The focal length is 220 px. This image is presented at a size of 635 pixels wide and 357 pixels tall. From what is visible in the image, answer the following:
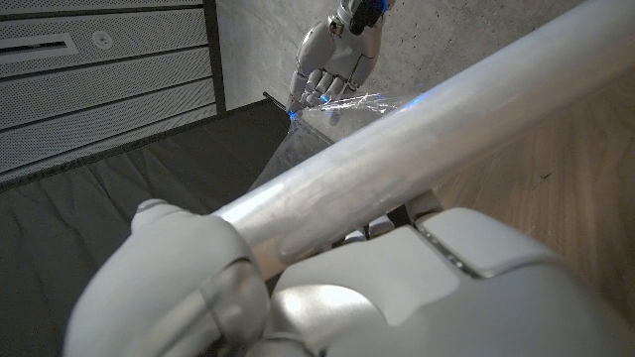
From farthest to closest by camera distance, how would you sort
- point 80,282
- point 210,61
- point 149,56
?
1. point 210,61
2. point 149,56
3. point 80,282

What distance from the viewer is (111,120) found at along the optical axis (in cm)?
128.9

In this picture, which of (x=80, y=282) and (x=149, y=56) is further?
(x=149, y=56)

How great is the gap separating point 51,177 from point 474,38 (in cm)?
123.0

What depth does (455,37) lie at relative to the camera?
27.47 inches

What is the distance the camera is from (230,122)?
876mm

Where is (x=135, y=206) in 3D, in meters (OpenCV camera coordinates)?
(-0.472, 0.055, 0.589)

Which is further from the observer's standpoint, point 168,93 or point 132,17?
point 168,93

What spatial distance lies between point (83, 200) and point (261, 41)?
103.8cm

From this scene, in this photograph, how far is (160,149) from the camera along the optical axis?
711 millimetres

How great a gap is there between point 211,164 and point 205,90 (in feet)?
3.650

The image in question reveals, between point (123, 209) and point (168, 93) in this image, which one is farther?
point (168, 93)

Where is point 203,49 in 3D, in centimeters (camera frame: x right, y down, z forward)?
(-71.7, -82.0, 145.6)

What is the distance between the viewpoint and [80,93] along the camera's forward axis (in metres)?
1.146

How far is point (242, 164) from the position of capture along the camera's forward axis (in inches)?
30.67

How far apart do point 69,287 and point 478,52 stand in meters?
1.186

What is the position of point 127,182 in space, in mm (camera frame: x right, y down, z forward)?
(-518, -4, 617)

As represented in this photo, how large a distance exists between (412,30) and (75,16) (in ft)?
4.795

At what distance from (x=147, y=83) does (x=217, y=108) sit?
1.560ft

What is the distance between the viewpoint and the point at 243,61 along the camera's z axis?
138.5cm

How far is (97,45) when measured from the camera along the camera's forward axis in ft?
3.615

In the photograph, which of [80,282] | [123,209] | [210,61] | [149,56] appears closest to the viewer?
[80,282]

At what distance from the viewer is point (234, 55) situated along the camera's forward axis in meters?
1.411
